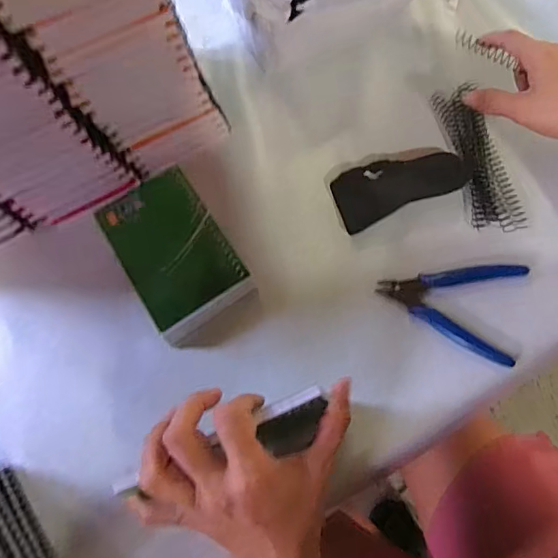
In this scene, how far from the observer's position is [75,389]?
43.9 cm

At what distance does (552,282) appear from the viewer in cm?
36.5

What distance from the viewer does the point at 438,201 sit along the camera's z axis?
417 millimetres

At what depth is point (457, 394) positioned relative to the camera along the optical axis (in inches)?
14.44

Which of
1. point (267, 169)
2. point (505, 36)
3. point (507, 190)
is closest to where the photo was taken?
point (505, 36)

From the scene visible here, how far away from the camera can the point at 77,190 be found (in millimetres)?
476

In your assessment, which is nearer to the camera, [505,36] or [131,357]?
[505,36]

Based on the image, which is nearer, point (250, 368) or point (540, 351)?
point (540, 351)

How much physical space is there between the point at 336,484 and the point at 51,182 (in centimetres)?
33.4

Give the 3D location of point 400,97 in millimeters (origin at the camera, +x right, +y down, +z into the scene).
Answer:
(126, -184, 472)

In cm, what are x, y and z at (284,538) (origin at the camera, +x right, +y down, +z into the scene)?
(1.0, 15.5, 31.6)

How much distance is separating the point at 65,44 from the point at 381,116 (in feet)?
0.869

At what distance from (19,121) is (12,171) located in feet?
0.176

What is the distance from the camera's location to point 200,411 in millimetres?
328

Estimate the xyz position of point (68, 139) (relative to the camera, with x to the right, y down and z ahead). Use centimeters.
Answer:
(-15.3, -11.1, 42.8)

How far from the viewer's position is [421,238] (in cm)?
41.0

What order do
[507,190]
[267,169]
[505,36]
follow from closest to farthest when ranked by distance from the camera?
[505,36]
[507,190]
[267,169]

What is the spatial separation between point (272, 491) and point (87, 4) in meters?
0.326

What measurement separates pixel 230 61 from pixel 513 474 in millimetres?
517

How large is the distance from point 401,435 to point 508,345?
0.362ft

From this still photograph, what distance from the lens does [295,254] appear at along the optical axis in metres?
0.439

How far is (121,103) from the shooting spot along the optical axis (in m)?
0.426

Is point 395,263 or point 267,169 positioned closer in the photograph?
point 395,263
